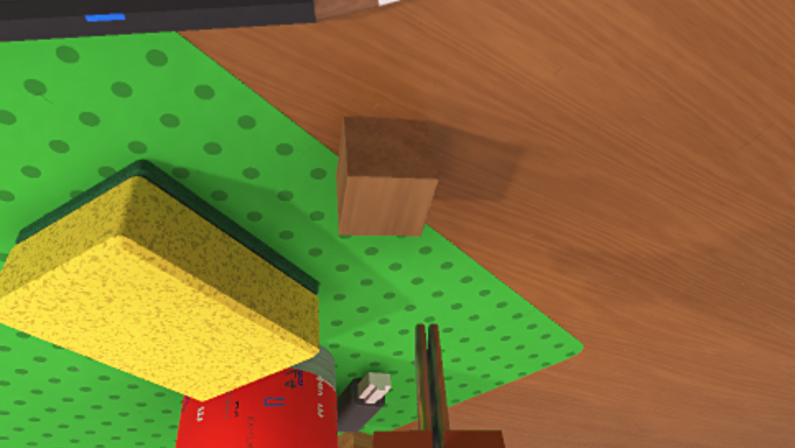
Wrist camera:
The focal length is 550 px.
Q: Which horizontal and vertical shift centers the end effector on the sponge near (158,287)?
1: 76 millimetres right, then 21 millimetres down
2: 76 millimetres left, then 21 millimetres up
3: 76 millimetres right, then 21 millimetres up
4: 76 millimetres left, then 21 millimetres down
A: 2
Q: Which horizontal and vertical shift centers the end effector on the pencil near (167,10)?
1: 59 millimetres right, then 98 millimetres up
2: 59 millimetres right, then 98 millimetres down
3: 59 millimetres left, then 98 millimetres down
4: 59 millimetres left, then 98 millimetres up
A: 4
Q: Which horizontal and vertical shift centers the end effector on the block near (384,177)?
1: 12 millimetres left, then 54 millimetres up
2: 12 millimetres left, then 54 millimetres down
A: 1
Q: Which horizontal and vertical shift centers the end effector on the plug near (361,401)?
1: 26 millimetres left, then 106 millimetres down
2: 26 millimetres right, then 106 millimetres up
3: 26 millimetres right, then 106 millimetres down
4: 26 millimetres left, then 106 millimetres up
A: 1
